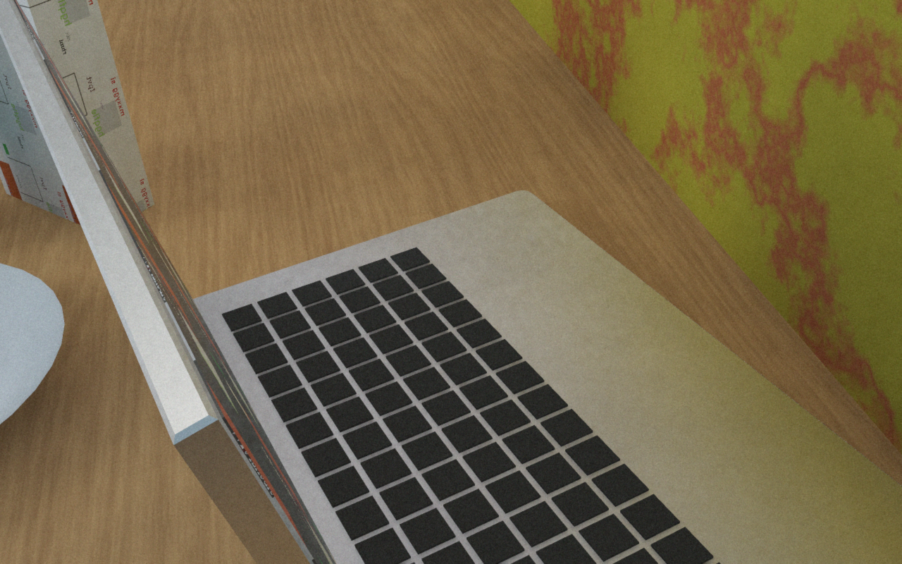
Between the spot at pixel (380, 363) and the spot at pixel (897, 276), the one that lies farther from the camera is the spot at pixel (380, 363).
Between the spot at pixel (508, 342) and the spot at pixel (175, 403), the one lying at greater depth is the spot at pixel (508, 342).
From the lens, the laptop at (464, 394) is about 0.43 meters away.
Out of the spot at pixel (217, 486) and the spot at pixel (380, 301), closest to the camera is the spot at pixel (217, 486).
